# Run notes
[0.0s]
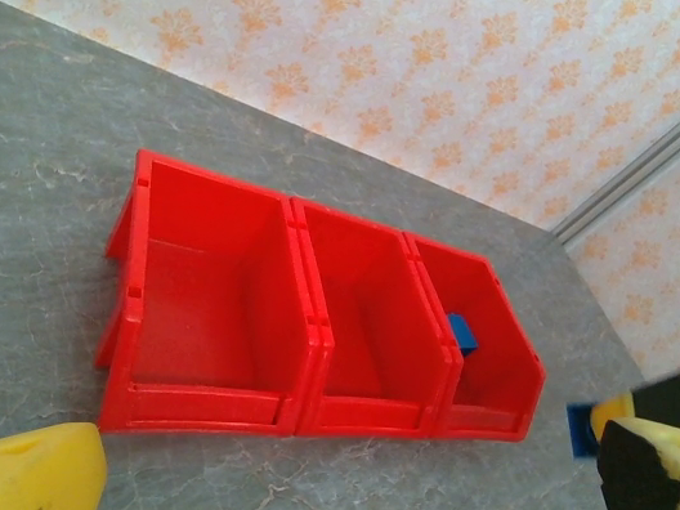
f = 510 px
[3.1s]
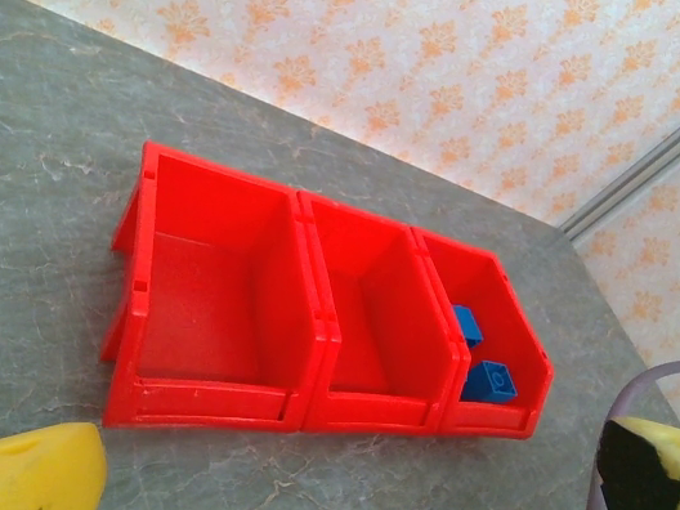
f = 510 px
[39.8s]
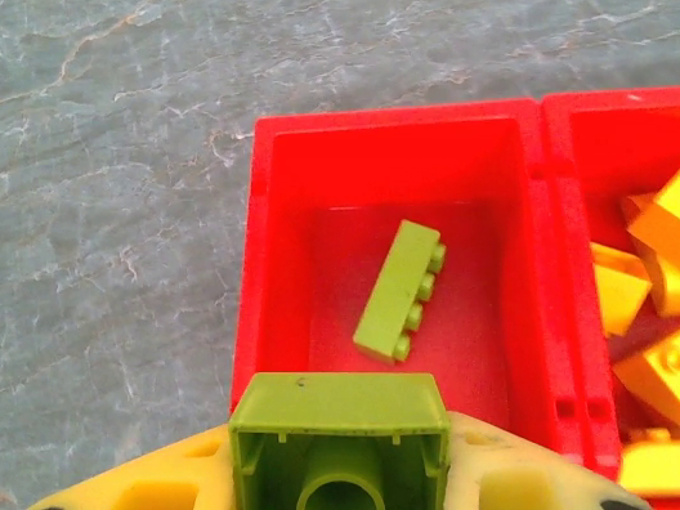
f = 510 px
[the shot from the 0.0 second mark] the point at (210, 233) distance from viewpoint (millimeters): 412
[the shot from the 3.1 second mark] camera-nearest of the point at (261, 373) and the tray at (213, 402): tray at (213, 402)
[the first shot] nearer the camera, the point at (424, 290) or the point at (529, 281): point at (424, 290)
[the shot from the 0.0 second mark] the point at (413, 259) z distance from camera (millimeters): 455
